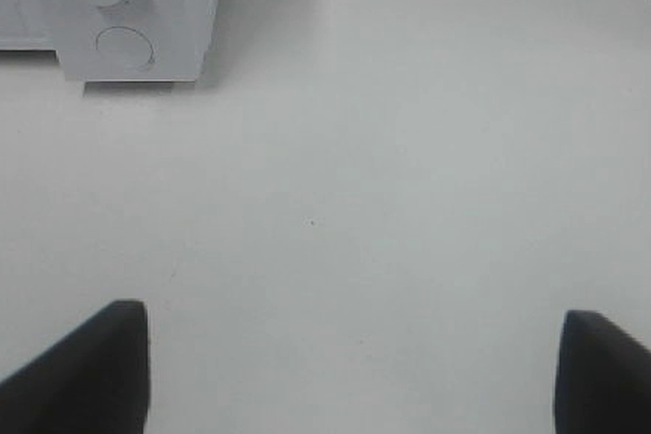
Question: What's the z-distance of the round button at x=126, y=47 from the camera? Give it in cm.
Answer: roughly 49 centimetres

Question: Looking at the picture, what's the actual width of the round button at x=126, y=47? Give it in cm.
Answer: roughly 3 centimetres

